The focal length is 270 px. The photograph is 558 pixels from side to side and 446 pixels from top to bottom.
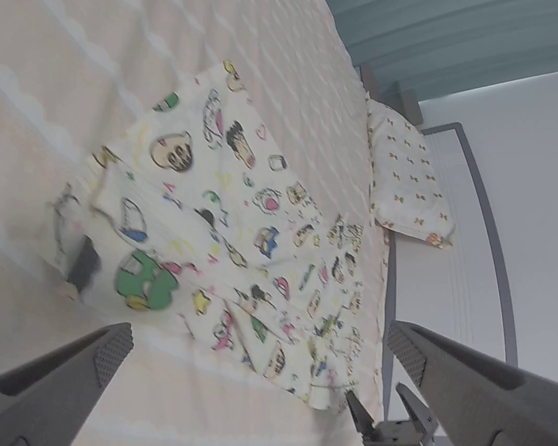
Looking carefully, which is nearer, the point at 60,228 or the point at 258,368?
the point at 60,228

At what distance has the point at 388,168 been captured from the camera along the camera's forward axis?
3.300 feet

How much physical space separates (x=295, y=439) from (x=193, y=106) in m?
0.480

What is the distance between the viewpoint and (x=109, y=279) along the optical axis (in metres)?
0.163

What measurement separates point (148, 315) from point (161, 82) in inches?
8.37

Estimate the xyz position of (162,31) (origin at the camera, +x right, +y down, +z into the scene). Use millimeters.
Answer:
(-122, -201, 231)

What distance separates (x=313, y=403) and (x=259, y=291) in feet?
0.847

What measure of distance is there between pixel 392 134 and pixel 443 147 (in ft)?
1.241

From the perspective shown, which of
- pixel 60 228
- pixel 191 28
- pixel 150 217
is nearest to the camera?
pixel 60 228

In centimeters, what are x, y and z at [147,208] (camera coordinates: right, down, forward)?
(-9.9, -1.0, 19.3)

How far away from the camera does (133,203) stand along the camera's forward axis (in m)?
0.183

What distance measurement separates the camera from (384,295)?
97.5 centimetres

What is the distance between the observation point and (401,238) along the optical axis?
1147 millimetres

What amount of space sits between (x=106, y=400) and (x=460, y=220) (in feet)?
4.143

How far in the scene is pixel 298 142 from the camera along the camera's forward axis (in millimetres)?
482

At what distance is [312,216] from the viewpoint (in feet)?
1.556

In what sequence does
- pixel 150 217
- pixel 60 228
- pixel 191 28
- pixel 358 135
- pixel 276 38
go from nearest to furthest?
pixel 60 228, pixel 150 217, pixel 191 28, pixel 276 38, pixel 358 135

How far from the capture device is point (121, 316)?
0.174 m

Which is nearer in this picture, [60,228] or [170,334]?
[60,228]

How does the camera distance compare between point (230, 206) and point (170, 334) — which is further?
point (230, 206)

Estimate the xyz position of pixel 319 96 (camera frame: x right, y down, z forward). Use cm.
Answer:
(10.3, -31.1, 63.0)

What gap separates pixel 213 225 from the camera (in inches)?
10.25

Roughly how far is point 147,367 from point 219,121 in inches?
9.91
